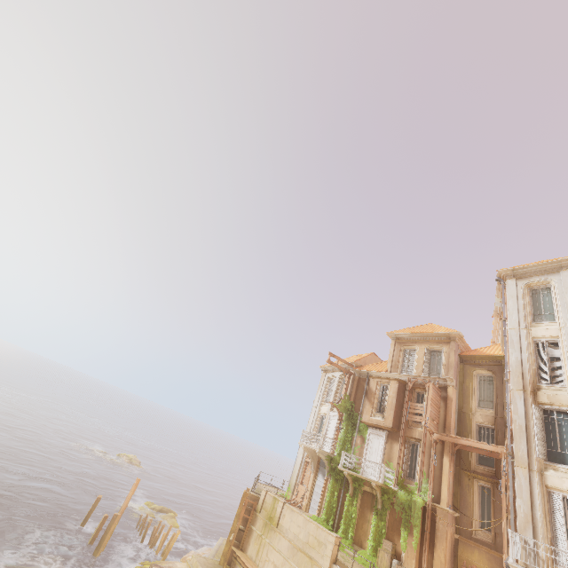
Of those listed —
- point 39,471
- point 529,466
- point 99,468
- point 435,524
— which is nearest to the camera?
point 529,466

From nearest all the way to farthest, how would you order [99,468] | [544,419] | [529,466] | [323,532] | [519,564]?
[519,564] → [529,466] → [544,419] → [323,532] → [99,468]

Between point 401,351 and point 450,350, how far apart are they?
4210 mm

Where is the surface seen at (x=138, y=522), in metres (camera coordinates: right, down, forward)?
(-15.04, 24.70, 29.44)

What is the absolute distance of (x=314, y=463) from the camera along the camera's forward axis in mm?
25922

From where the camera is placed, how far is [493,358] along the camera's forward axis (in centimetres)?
2212

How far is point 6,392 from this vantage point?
3076 inches

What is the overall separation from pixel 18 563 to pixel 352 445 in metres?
24.7

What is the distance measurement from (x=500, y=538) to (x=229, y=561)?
17.8 meters

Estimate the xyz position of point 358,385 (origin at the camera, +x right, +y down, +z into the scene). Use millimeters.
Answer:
(7066, 9689, 27078)

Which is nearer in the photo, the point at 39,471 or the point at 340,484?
the point at 340,484

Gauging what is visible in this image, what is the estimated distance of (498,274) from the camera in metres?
20.3

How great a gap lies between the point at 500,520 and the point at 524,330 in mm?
11592

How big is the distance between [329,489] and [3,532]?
25620 millimetres

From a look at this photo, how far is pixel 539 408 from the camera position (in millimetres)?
14969

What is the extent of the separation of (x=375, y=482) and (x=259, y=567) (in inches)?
371

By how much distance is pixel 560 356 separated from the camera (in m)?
15.7

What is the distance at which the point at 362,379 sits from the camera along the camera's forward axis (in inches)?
1071

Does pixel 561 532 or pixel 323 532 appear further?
pixel 323 532

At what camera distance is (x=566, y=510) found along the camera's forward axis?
12586 millimetres

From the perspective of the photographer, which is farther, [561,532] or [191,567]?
[191,567]

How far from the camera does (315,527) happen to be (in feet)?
56.9

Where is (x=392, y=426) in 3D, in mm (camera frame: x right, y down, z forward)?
(8601, 11269, 22469)
